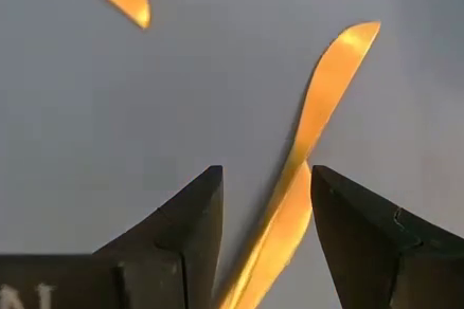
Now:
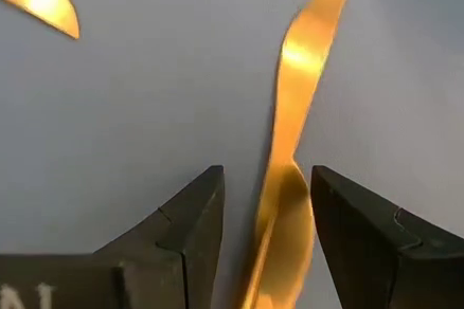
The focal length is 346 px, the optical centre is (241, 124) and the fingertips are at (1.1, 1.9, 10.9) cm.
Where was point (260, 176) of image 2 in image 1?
[273, 177]
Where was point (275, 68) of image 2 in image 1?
[306, 85]
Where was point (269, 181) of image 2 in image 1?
[281, 183]
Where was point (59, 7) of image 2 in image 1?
out of view
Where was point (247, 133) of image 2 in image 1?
[269, 138]
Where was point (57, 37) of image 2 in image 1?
[130, 26]
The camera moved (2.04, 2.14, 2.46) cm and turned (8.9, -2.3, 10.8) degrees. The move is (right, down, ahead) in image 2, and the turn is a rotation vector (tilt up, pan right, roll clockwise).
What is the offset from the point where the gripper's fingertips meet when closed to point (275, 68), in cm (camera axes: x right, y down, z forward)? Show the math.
In image 1: (306, 85)
Lens distortion: small
Corrected for the turn = (306, 85) rotated by (-8.9, 2.3, -10.8) degrees = (316, 126)
Disparity in y = 126 - 68 = 58 px
Pixels from centre = 126 - 124 = 2 px
Depth = (focal length * move down - pixels from centre * move ahead) / disparity = (346 * 2.14 - 2 * 2.46) / 58 = (740.44 - 4.92) / 58 = 735.52 / 58 = 12.7 cm
Right of the camera = (x - centre x) * depth / focal length = (275 - 241) * 12.7 / 346 = 1.2 cm
Down from the camera = (y - centre y) * depth / focal length = (68 - 124) * 12.7 / 346 = -2.1 cm
From the fingertips = (right, down, depth) - fingertips = (1.2, -2.1, 12.7) - (1.1, 1.9, 10.9) = (0.1, -4.0, 1.8) cm
Between the fingers? no
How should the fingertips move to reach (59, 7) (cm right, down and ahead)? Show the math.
In image 1: out of view, so can't triangulate
Depth by eye: about 12.0 cm
Right of the camera = (x - centre x) * depth / focal length = (59 - 241) * 12.0 / 346 = -6.3 cm
Down from the camera = (y - centre y) * depth / focal length = (7 - 124) * 12.0 / 346 = -4.1 cm
From the fingertips = (right, down, depth) - fingertips = (-6.3, -4.1, 12.0) - (1.1, 1.9, 10.9) = (-7.4, -6.0, 1.1) cm
Between the fingers? no
